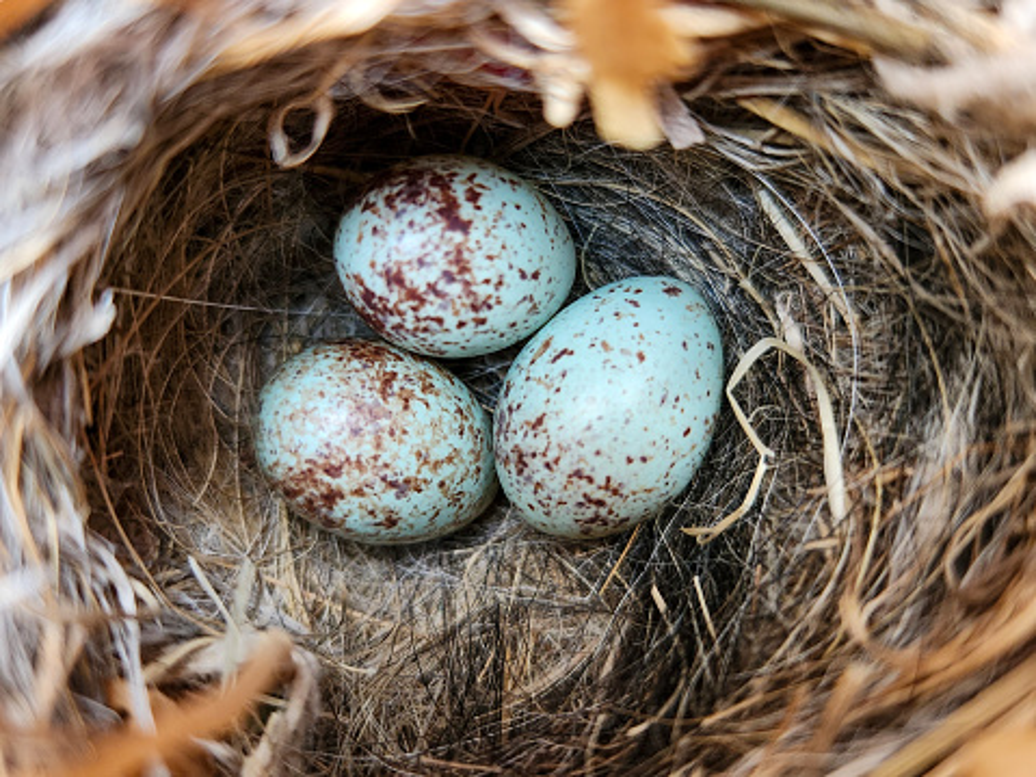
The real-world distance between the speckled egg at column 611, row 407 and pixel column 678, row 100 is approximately 2 cm.
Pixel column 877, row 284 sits 8 cm from the camera.
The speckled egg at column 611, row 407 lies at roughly 8 cm from the camera.
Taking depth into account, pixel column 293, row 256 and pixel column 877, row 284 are 4 cm apart.
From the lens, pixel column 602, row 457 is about 8 cm away.
